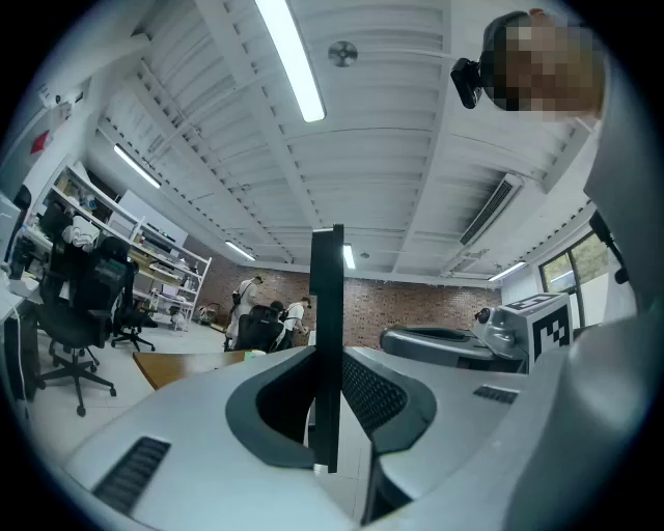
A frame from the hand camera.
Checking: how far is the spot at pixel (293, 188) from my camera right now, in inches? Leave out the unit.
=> 78.7
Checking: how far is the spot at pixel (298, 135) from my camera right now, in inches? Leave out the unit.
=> 57.0
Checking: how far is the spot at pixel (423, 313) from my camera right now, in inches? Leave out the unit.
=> 137.8
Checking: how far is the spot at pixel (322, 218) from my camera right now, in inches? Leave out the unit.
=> 111.1
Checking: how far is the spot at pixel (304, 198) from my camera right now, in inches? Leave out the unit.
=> 89.7
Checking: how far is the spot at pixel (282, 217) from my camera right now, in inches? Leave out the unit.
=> 116.2
